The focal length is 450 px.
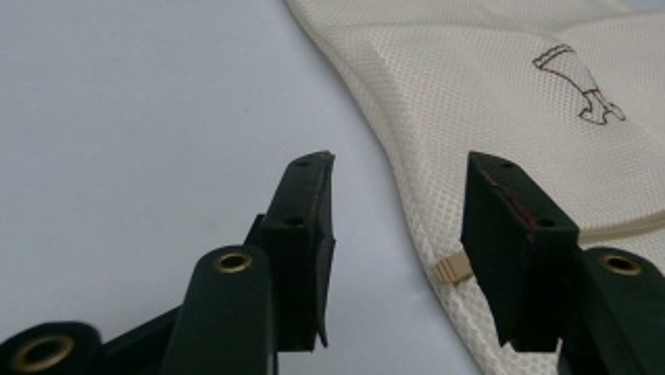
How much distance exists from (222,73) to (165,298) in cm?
14.3

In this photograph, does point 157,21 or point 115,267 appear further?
point 157,21

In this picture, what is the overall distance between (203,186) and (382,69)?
12.3 centimetres

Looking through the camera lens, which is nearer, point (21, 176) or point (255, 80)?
point (21, 176)

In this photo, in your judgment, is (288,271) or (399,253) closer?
(288,271)

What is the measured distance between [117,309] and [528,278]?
0.148 metres

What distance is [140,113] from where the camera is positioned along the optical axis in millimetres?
235

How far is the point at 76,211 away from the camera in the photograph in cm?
19.2

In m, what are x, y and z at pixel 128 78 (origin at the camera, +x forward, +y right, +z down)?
(0.250, -0.112, -0.060)

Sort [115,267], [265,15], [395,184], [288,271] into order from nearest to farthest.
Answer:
[288,271] → [115,267] → [395,184] → [265,15]

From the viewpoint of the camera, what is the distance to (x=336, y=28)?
0.998ft

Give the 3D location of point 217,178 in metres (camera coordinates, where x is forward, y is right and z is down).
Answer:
(0.217, -0.054, -0.005)

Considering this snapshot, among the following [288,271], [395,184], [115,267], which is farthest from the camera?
[395,184]

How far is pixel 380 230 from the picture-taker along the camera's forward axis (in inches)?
8.44

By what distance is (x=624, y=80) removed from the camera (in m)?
0.350

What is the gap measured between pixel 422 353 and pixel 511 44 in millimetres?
250

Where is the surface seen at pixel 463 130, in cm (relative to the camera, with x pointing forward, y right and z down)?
(25.4, 7.5, -3.3)

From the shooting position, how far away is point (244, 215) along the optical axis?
0.676 feet

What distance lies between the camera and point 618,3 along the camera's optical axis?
46.3cm

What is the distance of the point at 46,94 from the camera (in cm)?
23.1

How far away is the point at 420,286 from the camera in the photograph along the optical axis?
0.199m

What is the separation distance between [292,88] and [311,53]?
0.140 ft

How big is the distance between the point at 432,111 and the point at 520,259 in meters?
0.193
